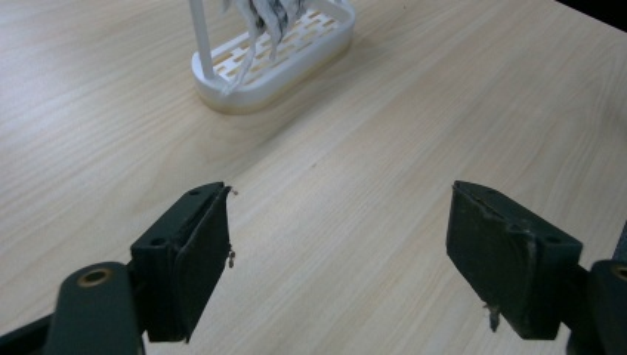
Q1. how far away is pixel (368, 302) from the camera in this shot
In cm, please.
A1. 18.2 cm.

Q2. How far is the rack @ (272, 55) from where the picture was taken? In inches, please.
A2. 8.2 in.

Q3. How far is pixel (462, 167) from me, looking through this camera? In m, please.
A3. 0.243 m.

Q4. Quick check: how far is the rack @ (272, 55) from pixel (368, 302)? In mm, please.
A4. 164 mm.

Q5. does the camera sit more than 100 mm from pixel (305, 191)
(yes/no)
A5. Yes.

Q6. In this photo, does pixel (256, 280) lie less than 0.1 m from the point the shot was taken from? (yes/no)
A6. No.

